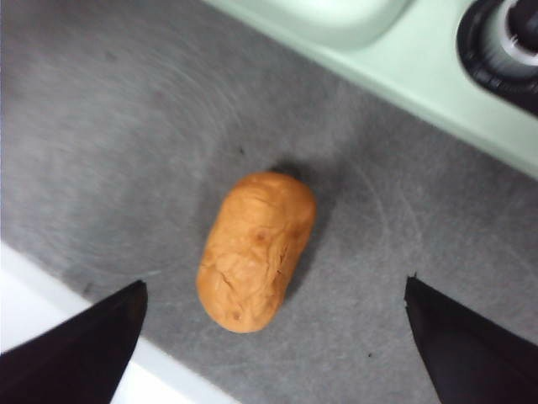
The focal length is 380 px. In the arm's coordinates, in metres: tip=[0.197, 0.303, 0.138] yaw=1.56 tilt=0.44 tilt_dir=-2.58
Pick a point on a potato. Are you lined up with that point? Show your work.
Potato: at (261, 231)
Where the gripper would land: (322, 248)
Offset right in the image ≈ -0.025 m
Offset up in the image ≈ 0.013 m
Image right, in the arm's axes = (cos(yaw), sin(yaw)) = (cos(1.56), sin(1.56)) = (0.011, 1.000)
Image up, in the arm's axes = (-sin(yaw), cos(yaw)) = (-1.000, 0.011)
Move = offset right × image right + offset up × image up = -0.025 × (0.011, 1.000) + 0.013 × (-1.000, 0.011) = (-0.013, -0.025) m
Goal = tip + move = (0.197, 0.303) + (-0.013, -0.025) = (0.184, 0.278) m
Distance to move = √((-0.013)² + (-0.025)²) = 0.028 m
Lined up (within 0.02 m)? 0.028 ≥ 0.02, so no
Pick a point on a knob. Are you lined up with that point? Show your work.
Knob: at (510, 29)
Where the gripper would land: (322, 248)
Offset right in the image ≈ 0.079 m
Offset up in the image ≈ 0.095 m
Image right, in the arm's axes = (cos(yaw), sin(yaw)) = (cos(1.56), sin(1.56)) = (0.011, 1.000)
Image up, in the arm's axes = (-sin(yaw), cos(yaw)) = (-1.000, 0.011)
Move = offset right × image right + offset up × image up = 0.079 × (0.011, 1.000) + 0.095 × (-1.000, 0.011) = (-0.094, 0.080) m
Goal = tip + move = (0.197, 0.303) + (-0.094, 0.080) = (0.103, 0.383) m
Distance to move = √((-0.094)² + 0.080²) = 0.123 m
Lined up (within 0.02 m)? 0.123 ≥ 0.02, so no
